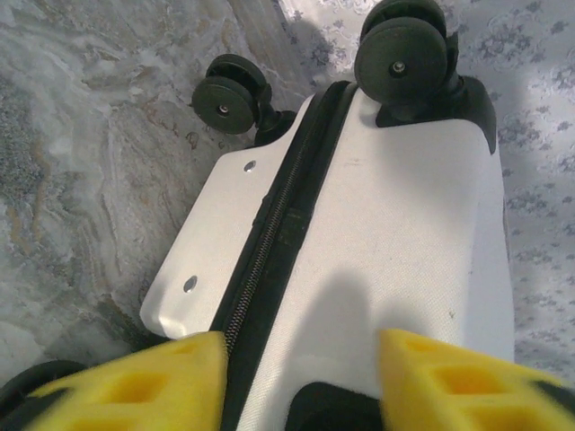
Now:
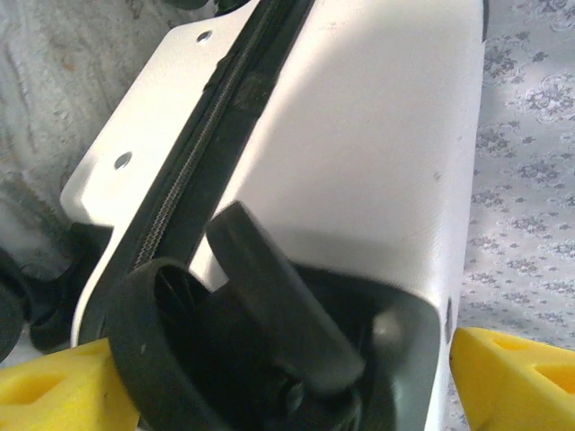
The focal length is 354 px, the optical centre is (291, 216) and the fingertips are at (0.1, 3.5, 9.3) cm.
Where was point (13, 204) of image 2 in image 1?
[105, 320]
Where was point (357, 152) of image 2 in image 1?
[381, 290]
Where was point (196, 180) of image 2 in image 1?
[252, 313]
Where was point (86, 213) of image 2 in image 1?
[163, 329]
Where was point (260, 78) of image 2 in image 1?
[299, 215]
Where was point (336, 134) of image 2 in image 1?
[363, 271]
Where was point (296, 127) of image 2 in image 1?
[329, 262]
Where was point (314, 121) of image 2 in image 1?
[344, 257]
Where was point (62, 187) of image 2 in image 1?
[140, 301]
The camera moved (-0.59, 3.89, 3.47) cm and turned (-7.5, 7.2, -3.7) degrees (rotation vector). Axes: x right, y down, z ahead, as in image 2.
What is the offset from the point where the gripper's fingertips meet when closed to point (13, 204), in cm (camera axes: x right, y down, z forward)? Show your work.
Match in image 1: (105, 320)
Lens distortion: small
Without the rotation = (105, 320) rotated by (7.5, -7.2, 3.7) degrees = (45, 263)
Disparity in y = 263 - 204 = 59 px
Pixels from centre = 263 - 216 = 47 px
Depth = (focal length * move down - pixels from centre * move ahead) / disparity = (354 * 3.89 - 47 * 3.47) / 59 = (1377.06 - 163.09) / 59 = 1213.97 / 59 = 20.6 cm
Right of the camera ~ -16.4 cm
Down from the camera ~ -0.7 cm
Offset = (right, down, depth) - fingertips = (-16.4, -0.7, 20.6) - (0.1, 3.5, 9.3) = (-16.5, -4.2, 11.3) cm
If I closed now, would that point be between the fingertips? no
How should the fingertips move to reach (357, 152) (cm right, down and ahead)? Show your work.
Match in image 1: (381, 290)
Lens distortion: small
Without the rotation = (381, 290) rotated by (7.5, -7.2, 3.7) degrees = (330, 246)
Disparity in y = 246 - 152 = 94 px
Pixels from centre = 246 - 216 = 30 px
Depth = (focal length * move down - pixels from centre * move ahead) / disparity = (354 * 3.89 - 30 * 3.47) / 94 = (1377.06 - 104.1) / 94 = 1272.96 / 94 = 13.5 cm
Right of the camera = (x - centre x) * depth / focal length = (357 - 291) * 13.5 / 354 = 2.5 cm
Down from the camera = (y - centre y) * depth / focal length = (152 - 216) * 13.5 / 354 = -2.4 cm
Offset = (right, down, depth) - fingertips = (2.5, -2.4, 13.5) - (0.1, 3.5, 9.3) = (2.4, -5.9, 4.2) cm
If I closed now, would that point be between the fingertips? no
